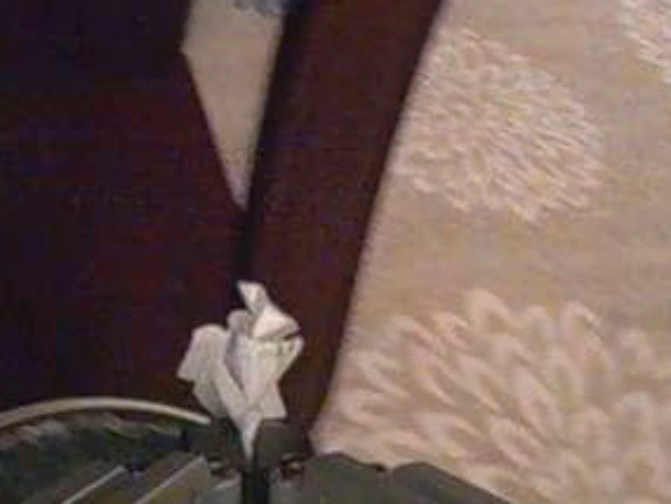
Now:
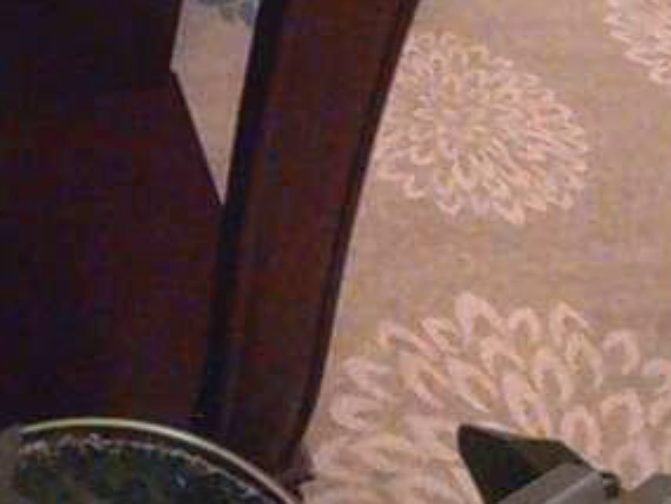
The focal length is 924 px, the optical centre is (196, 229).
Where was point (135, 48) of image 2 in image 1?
[148, 30]
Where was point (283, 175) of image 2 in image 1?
[309, 155]
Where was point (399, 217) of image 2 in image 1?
[411, 212]
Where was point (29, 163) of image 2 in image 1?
[38, 144]
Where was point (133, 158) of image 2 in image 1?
[143, 143]
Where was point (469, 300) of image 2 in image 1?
[482, 296]
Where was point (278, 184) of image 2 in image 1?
[303, 164]
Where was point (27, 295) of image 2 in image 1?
[33, 278]
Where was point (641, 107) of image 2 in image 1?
[655, 107]
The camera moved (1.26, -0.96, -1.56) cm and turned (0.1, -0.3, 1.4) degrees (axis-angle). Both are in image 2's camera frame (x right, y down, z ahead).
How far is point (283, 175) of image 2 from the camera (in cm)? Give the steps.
Same point in image 1: (309, 155)
Lens distortion: small
Without the rotation = (309, 155) rotated by (-0.1, 0.3, -1.4) degrees = (312, 154)
Shift in x = 312 - 283 = 29 px
Pixels from centre = 312 - 196 = 116 px
Depth = (focal length · move right - pixels from centre · move ahead) / shift = (924 · 1.26 - 116 · (-1.56)) / 29 = (1164.24 - (-180.96)) / 29 = 1345.2 / 29 = 46.4 cm
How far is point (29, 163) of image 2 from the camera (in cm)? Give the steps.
Same point in image 1: (38, 144)
Lens distortion: small
Without the rotation = (38, 144) rotated by (-0.1, 0.3, -1.4) degrees = (41, 150)
Shift in y = 150 - 163 = -13 px
Pixels from centre = 150 - 229 = -79 px
Depth = (focal length · move down - pixels from centre · move ahead) / shift = (924 · (-0.96) - (-79) · (-1.56)) / (-13) = (-887.04 - 123.24) / (-13) = -1010.28 / (-13) = 77.7 cm
